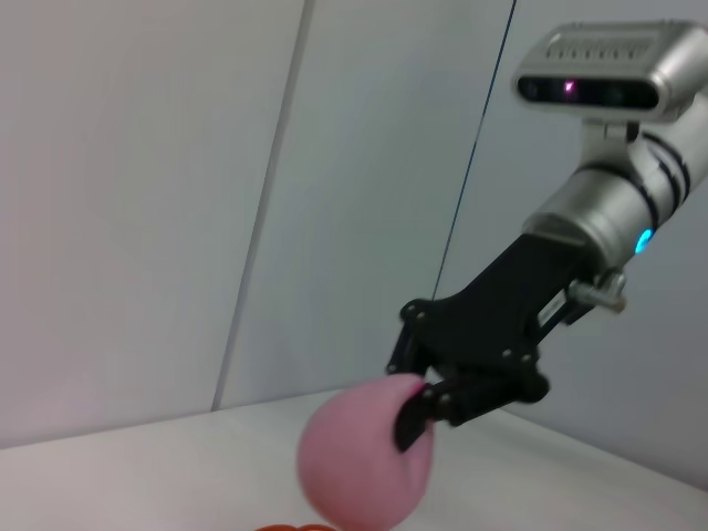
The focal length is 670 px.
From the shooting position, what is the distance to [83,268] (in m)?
0.485

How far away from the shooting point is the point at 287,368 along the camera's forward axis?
717 mm

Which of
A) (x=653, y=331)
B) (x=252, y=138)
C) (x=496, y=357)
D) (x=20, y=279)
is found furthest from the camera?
(x=653, y=331)

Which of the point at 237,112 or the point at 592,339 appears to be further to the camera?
the point at 592,339

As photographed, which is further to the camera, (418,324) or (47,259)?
(47,259)

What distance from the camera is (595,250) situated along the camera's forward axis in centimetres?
35.8

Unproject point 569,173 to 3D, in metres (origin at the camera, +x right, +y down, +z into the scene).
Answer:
(0.289, -0.124, 0.879)

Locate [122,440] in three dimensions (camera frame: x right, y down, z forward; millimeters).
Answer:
(-173, 133, 526)

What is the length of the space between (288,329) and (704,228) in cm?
50.3

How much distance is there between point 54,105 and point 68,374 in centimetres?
19.3

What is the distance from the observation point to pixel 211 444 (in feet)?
1.835

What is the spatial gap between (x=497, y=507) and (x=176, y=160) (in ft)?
1.283

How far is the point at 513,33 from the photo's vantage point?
0.933 metres

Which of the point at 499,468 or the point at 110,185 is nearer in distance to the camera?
the point at 110,185

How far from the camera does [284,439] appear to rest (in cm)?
60.7

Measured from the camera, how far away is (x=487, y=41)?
35.38 inches

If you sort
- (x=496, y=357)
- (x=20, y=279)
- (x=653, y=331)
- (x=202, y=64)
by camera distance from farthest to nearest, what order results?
(x=653, y=331), (x=202, y=64), (x=20, y=279), (x=496, y=357)

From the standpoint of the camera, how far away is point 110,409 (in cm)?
53.9

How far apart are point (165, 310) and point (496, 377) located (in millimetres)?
322

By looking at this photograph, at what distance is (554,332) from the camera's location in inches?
34.57

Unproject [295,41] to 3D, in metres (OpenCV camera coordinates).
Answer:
(-0.045, -0.201, 0.598)

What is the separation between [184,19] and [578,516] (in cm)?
52.7

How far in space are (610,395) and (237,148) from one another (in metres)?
0.563
